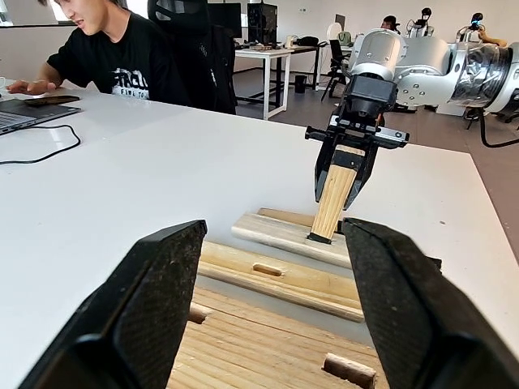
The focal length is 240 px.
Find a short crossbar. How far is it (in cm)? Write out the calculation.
Pixel: (335, 195)
Opposite edges: (315, 240), (352, 147)
Size in the image = √((352 - 315)² + (240 - 147)²) = 100 px
Actual size ≈ 10.5 cm
Depth = focal length · actual size / size in the image = 240 · 10.5 / 100 = 25.2 cm
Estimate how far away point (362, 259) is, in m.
0.081
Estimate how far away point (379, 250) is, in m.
0.071
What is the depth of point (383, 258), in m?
0.068
